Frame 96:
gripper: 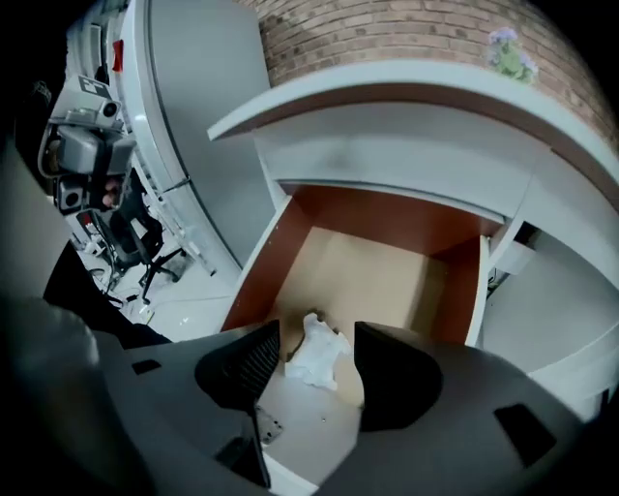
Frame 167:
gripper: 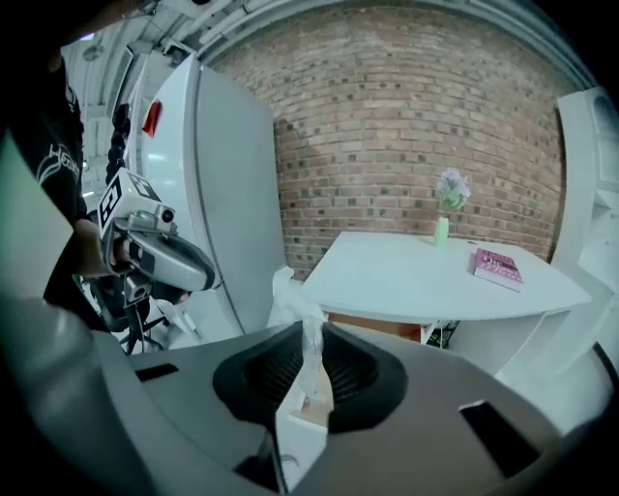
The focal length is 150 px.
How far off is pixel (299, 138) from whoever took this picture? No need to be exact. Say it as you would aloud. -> Seven hundred eighty-two millimetres
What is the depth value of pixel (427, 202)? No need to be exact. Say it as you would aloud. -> Six hundred eighty millimetres
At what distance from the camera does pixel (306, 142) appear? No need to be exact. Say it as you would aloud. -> Seven hundred eighty millimetres
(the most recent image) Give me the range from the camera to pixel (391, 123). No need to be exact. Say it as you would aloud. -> Five hundred ninety-five millimetres
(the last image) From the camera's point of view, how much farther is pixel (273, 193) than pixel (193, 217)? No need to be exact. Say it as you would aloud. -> Four hundred fifty-two millimetres
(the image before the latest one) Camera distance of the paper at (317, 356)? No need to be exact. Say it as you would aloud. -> Two hundred twenty-eight millimetres
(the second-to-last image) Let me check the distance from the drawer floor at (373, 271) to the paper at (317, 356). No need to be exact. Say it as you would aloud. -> One hundred ninety millimetres
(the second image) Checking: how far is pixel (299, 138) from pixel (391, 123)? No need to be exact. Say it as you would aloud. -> Five hundred forty-five millimetres
